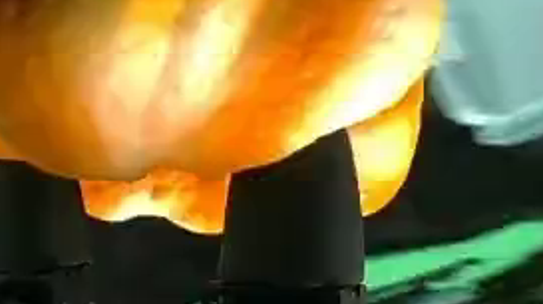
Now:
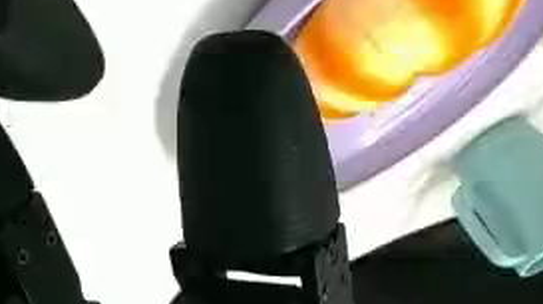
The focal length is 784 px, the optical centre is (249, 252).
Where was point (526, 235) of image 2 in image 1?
[503, 92]
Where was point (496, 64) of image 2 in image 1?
out of view
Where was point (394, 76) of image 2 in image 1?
out of view
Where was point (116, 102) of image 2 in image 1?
out of view
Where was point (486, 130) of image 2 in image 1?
out of view
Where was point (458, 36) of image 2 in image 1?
out of view
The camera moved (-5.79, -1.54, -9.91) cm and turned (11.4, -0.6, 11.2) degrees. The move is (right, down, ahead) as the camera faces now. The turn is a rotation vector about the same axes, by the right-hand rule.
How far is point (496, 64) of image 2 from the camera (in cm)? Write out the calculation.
Same point in image 1: out of view, so can't triangulate
Depth ≈ 39.8 cm
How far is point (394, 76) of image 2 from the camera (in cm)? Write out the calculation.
Same point in image 1: out of view, so can't triangulate
Depth ≈ 29.4 cm
